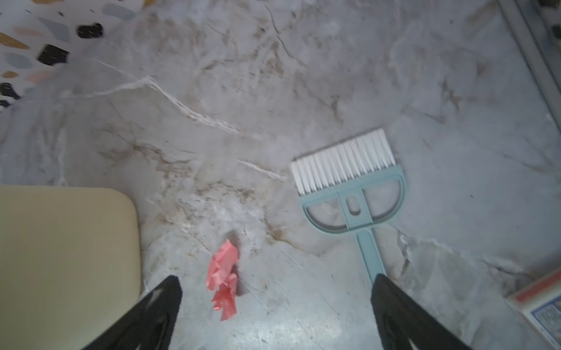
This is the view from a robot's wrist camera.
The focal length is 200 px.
### An arrow drawn on the photo from the pink scrap at <223, 281> to the teal brush at <352, 181> points which way horizontally, left or right?
right

### If you crop this photo a little at a time from the top edge, which of the teal brush at <352, 181> or the pink scrap at <223, 281> gets cut off first?
the teal brush

### A vertical line sweeps across the photo from right to left. Which does it reach last, the pink scrap at <223, 281> or the teal brush at <352, 181>?
the pink scrap

### In top-left-origin pixel coordinates, is the y of the pink scrap at <223, 281> minus the y of the teal brush at <352, 181> positive or negative?
positive

